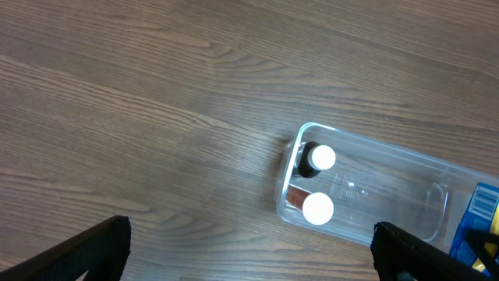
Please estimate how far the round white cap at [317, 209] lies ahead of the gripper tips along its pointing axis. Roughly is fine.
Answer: 14 centimetres.
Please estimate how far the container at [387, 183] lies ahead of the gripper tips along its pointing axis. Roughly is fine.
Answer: 28 centimetres.
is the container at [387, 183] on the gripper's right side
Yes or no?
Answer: Yes.
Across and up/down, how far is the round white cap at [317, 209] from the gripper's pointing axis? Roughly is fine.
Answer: Right 7 centimetres / down 11 centimetres.
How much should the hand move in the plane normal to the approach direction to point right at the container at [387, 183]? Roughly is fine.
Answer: Right 23 centimetres / down 18 centimetres.
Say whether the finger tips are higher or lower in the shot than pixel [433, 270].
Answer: Higher.
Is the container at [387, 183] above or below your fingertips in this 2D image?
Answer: Above.
